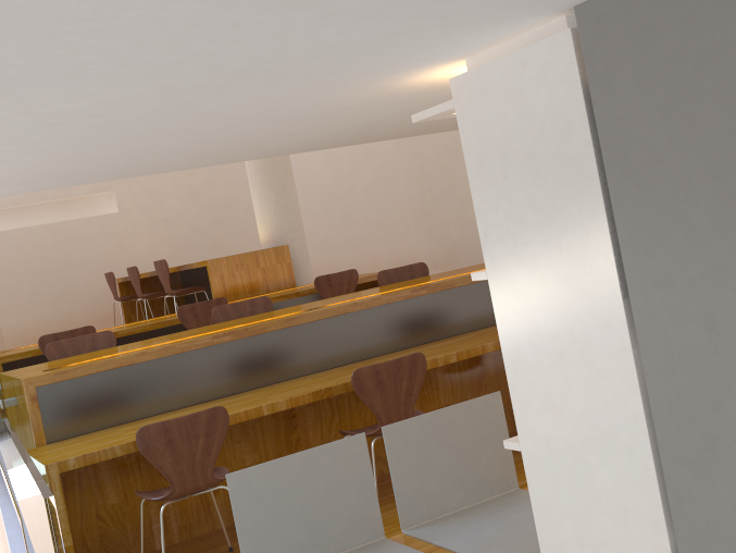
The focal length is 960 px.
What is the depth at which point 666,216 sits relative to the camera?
4.59ft

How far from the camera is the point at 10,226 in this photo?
11.0m

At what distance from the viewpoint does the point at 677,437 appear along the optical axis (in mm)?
1470

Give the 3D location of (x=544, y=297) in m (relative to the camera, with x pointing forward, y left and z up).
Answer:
(1.68, -0.31, -0.04)

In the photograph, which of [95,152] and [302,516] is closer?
[95,152]

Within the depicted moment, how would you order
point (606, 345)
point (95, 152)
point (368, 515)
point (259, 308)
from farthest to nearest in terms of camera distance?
point (259, 308)
point (368, 515)
point (95, 152)
point (606, 345)

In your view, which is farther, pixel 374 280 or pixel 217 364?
pixel 374 280

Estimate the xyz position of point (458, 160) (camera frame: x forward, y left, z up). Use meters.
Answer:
(9.04, -0.85, 1.09)

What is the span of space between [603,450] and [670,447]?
16cm

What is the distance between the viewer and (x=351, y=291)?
7.56m

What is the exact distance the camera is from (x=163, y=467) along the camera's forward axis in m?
3.82

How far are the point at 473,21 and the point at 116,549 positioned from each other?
12.0 ft

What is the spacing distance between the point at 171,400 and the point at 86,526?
68cm

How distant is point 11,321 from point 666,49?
10.4 metres

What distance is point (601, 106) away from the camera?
1.47 metres

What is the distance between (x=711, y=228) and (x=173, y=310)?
10158 mm

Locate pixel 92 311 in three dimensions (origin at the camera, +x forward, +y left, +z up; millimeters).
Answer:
(11183, 3206, -411)

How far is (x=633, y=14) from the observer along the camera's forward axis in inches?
54.3

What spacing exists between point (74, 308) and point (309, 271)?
354 centimetres

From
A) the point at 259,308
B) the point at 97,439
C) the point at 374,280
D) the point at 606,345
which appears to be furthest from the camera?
the point at 374,280

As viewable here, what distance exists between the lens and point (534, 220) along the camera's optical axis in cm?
166

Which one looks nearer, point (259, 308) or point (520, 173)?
point (520, 173)

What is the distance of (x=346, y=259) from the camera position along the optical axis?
449 inches
